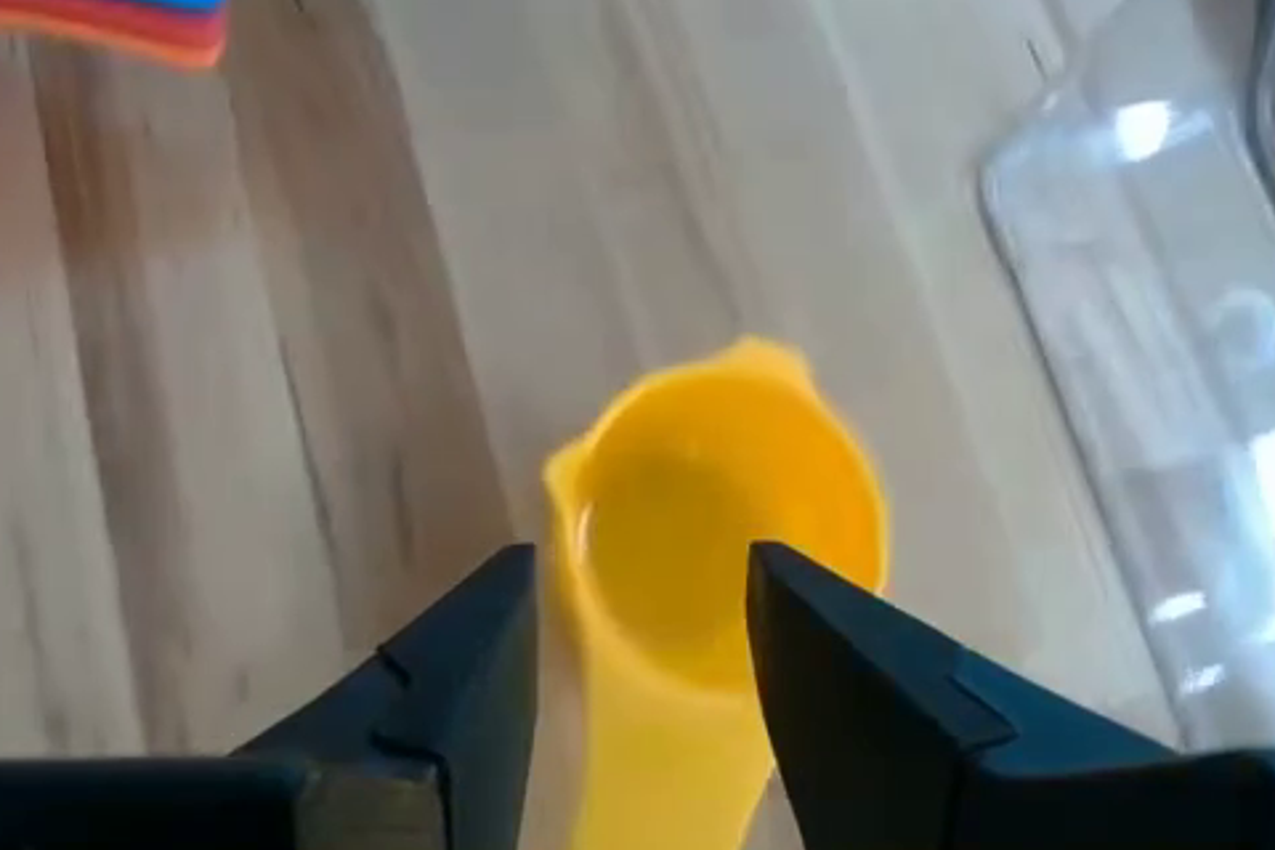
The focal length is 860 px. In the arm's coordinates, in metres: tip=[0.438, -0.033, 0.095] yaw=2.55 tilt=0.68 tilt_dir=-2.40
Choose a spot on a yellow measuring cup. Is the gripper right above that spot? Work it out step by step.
Yellow measuring cup: pixel (718, 463)
Where the gripper would land: (535, 629)
Gap right in the image ≈ 0.046 m
Gap up in the image ≈ 0.041 m
Image right, in the arm's axes = (cos(yaw), sin(yaw)) = (cos(2.55), sin(2.55)) = (-0.830, 0.558)
Image up, in the arm's axes = (-sin(yaw), cos(yaw)) = (-0.558, -0.830)
Move = gap right · image right + gap up · image up = 0.046 · (-0.830, 0.558) + 0.041 · (-0.558, -0.830) = (-0.061, -0.008) m
New position = tip + move = (0.438, -0.033) + (-0.061, -0.008) = (0.377, -0.041) m
Length of the move = √((-0.061)² + (-0.008)²) = 0.062 m
Lined up (within 0.02 m)? 0.062 ≥ 0.02, so no
